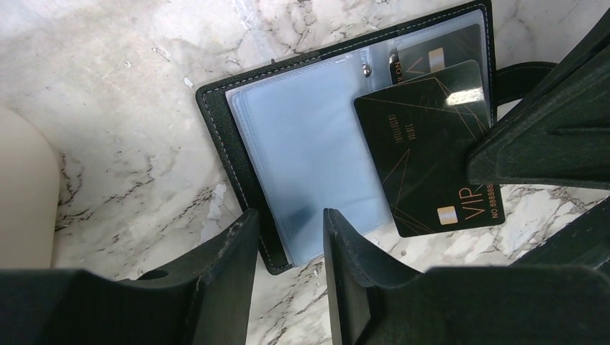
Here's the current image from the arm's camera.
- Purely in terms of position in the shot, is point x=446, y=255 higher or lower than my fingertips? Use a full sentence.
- Point x=446, y=255 is lower in the shot.
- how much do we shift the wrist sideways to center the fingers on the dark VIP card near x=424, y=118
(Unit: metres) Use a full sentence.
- The sideways correction needed to align the end effector with the dark VIP card near x=424, y=118 is 0.063 metres right.
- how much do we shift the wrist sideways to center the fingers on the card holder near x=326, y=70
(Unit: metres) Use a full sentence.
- The sideways correction needed to align the end effector with the card holder near x=326, y=70 is 0.017 metres right.
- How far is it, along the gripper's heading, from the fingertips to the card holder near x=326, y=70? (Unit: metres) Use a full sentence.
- The forward offset of the card holder near x=326, y=70 from the gripper's fingertips along the gripper's pointing direction is 0.051 metres.
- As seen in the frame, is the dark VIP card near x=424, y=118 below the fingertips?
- No.
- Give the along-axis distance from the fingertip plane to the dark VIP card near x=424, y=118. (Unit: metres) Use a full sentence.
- The along-axis distance from the fingertips to the dark VIP card near x=424, y=118 works out to 0.033 metres.
